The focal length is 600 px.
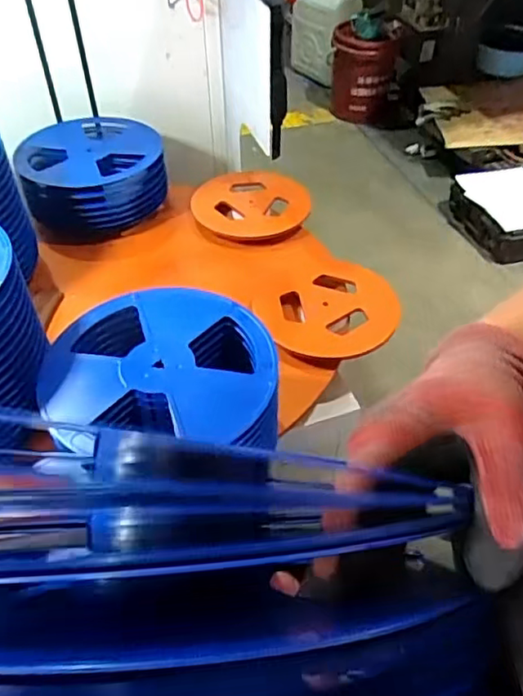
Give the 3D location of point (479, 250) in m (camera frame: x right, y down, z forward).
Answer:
(0.771, -0.353, 2.112)

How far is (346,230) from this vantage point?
2.208m

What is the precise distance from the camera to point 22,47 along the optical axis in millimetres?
1375

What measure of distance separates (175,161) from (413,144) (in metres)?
1.289

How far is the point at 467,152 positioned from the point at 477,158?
0.254ft

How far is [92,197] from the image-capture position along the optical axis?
4.182 feet

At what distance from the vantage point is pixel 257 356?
851 millimetres

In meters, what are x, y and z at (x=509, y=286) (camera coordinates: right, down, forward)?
(0.883, -0.224, 2.124)

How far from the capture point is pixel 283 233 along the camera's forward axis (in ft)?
4.350

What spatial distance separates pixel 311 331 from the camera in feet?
3.593

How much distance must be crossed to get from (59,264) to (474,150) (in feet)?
5.897

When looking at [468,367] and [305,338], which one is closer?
[468,367]

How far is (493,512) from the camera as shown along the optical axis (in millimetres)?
233

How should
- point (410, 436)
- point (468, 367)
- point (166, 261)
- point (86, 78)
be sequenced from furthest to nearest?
point (86, 78) → point (166, 261) → point (468, 367) → point (410, 436)

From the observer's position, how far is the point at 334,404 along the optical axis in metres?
1.137

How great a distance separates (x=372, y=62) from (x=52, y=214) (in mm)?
1930

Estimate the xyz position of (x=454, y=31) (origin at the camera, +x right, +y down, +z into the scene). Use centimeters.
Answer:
(81.9, -134.9, 251.0)

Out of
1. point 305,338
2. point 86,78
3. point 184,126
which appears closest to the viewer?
point 305,338

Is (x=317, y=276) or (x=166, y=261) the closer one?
(x=317, y=276)

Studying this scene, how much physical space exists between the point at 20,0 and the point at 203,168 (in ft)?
2.294

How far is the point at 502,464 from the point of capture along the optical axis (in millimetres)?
242

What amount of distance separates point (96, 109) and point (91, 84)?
0.208ft
